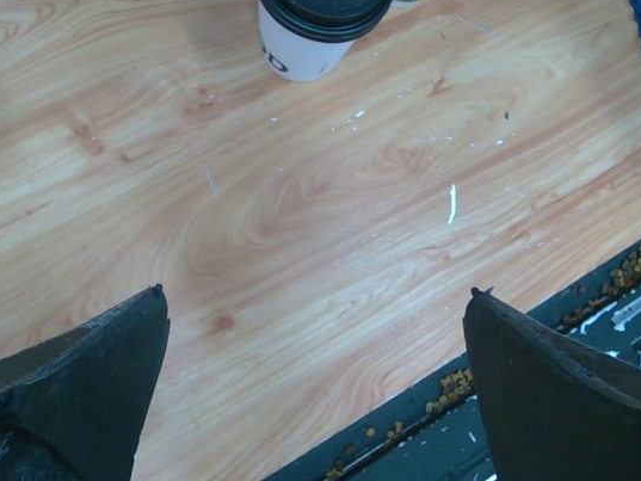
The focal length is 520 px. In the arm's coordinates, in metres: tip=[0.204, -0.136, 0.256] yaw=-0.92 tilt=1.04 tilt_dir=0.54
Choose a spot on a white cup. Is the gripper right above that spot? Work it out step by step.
White cup: at (302, 59)
Spot straight below the gripper: (258, 304)
Error right in the picture ≈ 0.021 m
Error up in the picture ≈ 0.166 m
Picture right, in the arm's axes = (cos(yaw), sin(yaw)) = (cos(-0.92), sin(-0.92)) = (0.606, -0.796)
Picture up, in the arm's axes = (-sin(yaw), cos(yaw)) = (0.796, 0.606)
Move = error right · picture right + error up · picture up = 0.021 · (0.606, -0.796) + 0.166 · (0.796, 0.606) = (0.145, 0.084) m
Goal = tip + move = (0.204, -0.136) + (0.145, 0.084) = (0.349, -0.052) m
Length of the move = √(0.145² + 0.084²) = 0.168 m
Lined up (within 0.02 m)? 0.168 ≥ 0.02, so no
